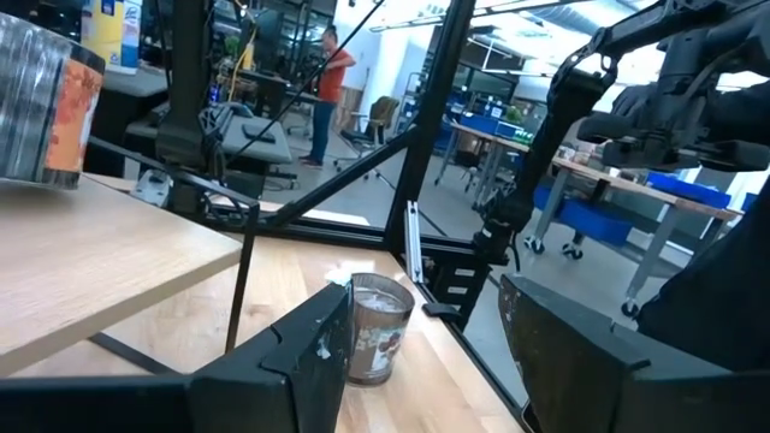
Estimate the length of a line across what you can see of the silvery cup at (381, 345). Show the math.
Actual size ~ 11.0 cm
Opposite edges: (380, 384), (383, 276)
Size in the image = sqrt((383 - 380)**2 + (384 - 276)**2) = 108 px
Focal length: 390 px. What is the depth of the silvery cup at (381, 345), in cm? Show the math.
Distance = focal length * actual size / size in the image = 390 * 11.0 / 108 = 39.7 cm
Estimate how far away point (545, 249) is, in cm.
415.8
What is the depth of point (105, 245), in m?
0.224
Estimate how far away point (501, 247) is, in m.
0.841
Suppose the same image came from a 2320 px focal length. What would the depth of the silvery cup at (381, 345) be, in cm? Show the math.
Distance = focal length * actual size / size in the image = 2320 * 11.0 / 108 = 236.3 cm
